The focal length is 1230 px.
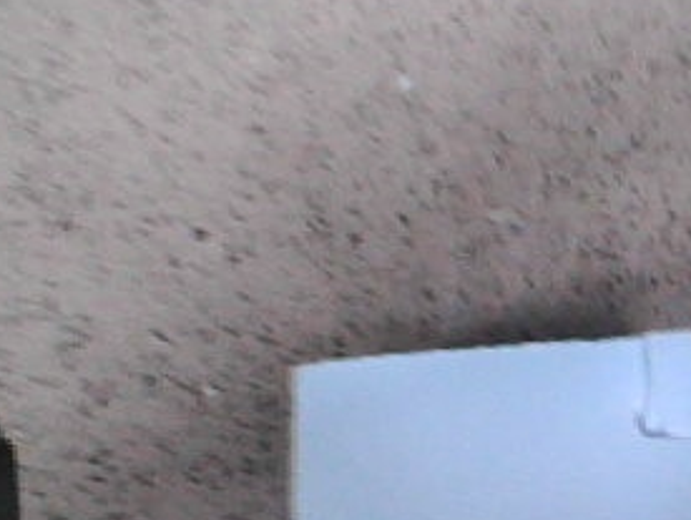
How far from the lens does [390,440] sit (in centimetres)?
18.0

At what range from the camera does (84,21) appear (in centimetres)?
27.3

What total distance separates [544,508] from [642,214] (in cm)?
8.9

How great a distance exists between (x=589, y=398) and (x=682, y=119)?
0.304 feet

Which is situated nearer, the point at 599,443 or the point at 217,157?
the point at 599,443

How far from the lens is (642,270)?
0.24m

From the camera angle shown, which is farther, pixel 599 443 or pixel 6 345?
pixel 6 345

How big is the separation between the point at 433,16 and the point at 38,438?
0.12 metres

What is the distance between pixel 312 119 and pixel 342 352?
0.05 m

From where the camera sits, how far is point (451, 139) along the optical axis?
0.25 metres

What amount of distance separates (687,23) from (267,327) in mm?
108

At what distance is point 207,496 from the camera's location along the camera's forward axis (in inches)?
9.53

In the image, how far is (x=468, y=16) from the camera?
26.1cm

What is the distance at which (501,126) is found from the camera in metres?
0.25

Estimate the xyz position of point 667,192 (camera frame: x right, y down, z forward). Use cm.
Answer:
(6.5, -1.4, 24.5)

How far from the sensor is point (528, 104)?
0.833ft

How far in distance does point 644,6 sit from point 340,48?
6.6cm

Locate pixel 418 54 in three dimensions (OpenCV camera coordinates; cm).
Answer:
(1.5, -4.4, 26.0)

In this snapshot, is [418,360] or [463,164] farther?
[463,164]

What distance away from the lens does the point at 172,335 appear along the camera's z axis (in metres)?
0.25

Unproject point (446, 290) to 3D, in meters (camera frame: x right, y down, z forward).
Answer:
(0.020, 0.006, 0.246)
